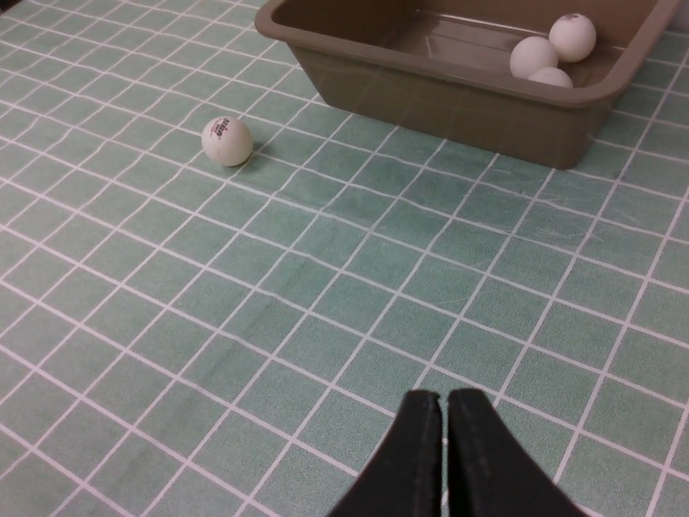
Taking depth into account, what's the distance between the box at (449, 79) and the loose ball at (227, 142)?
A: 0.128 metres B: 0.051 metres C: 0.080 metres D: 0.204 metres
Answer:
D
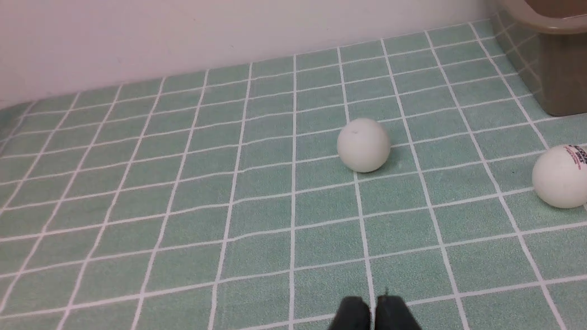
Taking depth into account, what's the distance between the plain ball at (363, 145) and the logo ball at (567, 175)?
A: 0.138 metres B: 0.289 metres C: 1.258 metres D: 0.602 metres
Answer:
A
